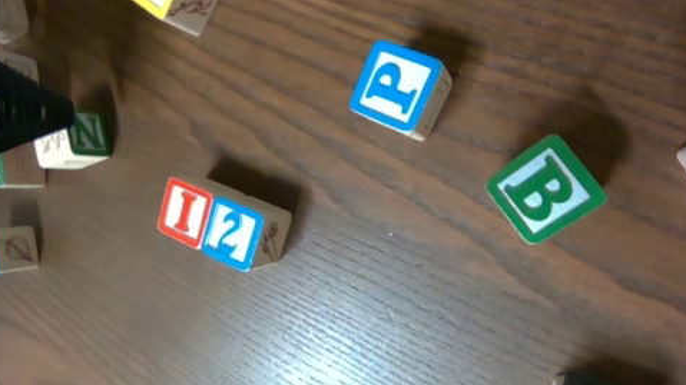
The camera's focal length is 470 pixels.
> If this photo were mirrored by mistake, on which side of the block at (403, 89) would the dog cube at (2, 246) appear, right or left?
right
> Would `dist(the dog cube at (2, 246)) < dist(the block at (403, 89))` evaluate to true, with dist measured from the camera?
no
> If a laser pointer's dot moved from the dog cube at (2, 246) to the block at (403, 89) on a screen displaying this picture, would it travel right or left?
right
